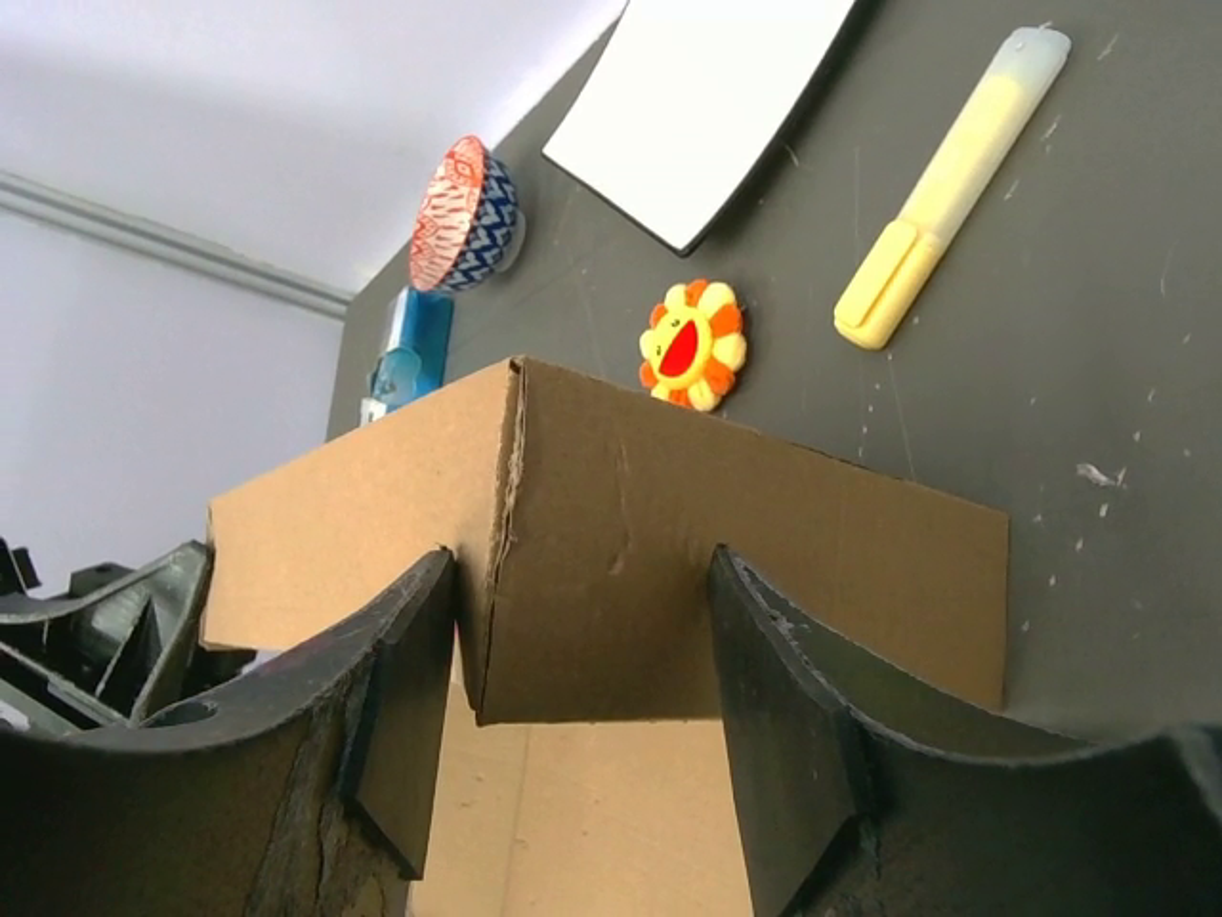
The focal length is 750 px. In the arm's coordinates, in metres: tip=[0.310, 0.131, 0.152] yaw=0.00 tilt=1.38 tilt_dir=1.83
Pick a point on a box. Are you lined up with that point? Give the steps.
Box: at (583, 497)
Spot straight below the gripper: (592, 566)
Gap right in the image ≈ 0.013 m
Gap up in the image ≈ 0.009 m
Image right, in the arm's axes = (cos(yaw), sin(yaw)) = (cos(0.00), sin(0.00)) = (1.000, 0.000)
Image up, in the arm's axes = (-sin(yaw), cos(yaw)) = (0.000, 1.000)
Move = gap right × image right + gap up × image up = 0.013 × (1.000, 0.000) + 0.009 × (0.000, 1.000) = (0.013, 0.009) m
New position = tip + move = (0.310, 0.131) + (0.013, 0.009) = (0.323, 0.140) m
Length of the move = √(0.013² + 0.009²) = 0.016 m
Lined up (within 0.02 m)? 0.016 < 0.02, so yes
